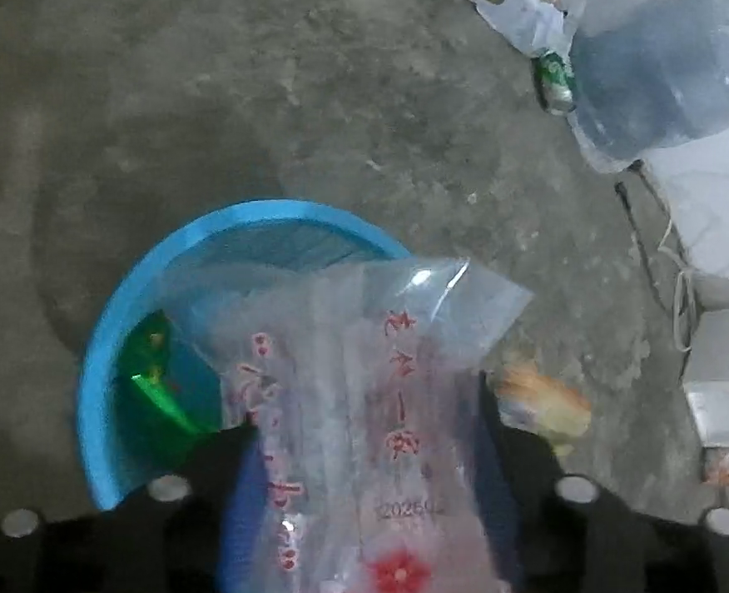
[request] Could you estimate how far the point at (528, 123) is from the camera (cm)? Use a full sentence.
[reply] From where the picture was taken, the point at (528, 123) is about 76 cm away.
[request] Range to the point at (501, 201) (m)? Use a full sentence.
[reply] From where the picture was taken, the point at (501, 201) is about 0.69 m away.
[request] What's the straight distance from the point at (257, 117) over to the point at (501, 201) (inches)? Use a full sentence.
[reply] In the real scene, the point at (257, 117) and the point at (501, 201) are separated by 14 in, point to point.
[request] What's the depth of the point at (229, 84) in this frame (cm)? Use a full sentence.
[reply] Measured from the camera, the point at (229, 84) is 49 cm away.
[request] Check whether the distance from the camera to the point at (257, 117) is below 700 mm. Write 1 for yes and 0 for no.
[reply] 1
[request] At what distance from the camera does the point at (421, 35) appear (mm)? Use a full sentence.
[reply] The camera sees the point at (421, 35) at a depth of 652 mm.
